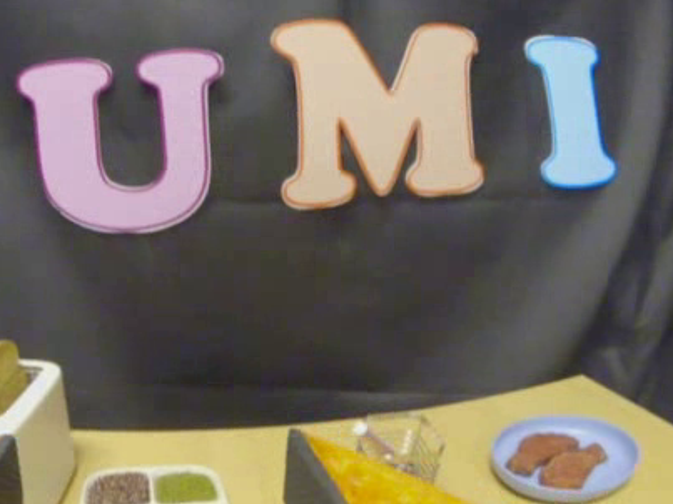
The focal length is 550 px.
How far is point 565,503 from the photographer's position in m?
0.52

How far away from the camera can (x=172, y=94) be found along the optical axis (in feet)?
2.39

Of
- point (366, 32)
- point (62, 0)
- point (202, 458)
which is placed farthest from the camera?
point (366, 32)

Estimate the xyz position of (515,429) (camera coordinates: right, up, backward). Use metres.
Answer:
(0.247, -0.258, -0.658)

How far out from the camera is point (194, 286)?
0.78m

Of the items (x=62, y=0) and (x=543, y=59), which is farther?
(x=543, y=59)

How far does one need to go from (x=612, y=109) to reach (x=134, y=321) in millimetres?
982

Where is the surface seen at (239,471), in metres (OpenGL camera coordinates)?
(-0.094, -0.285, -0.570)

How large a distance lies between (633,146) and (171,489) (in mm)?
1052

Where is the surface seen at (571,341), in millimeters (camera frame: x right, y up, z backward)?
(466, -192, -980)

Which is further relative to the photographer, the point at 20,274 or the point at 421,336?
the point at 421,336

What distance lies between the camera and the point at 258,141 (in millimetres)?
771

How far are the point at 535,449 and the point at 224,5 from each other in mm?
816

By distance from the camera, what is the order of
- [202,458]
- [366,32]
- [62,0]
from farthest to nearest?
[366,32] → [62,0] → [202,458]

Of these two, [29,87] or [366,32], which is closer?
[29,87]

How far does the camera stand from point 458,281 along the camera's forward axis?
0.89 m

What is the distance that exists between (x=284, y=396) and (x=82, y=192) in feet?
1.56

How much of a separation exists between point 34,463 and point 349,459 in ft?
1.31

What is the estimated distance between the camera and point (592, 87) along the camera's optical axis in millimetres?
942

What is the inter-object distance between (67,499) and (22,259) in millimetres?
418

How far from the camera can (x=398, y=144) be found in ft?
2.73

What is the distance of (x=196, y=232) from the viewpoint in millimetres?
766

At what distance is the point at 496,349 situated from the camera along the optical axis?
932mm
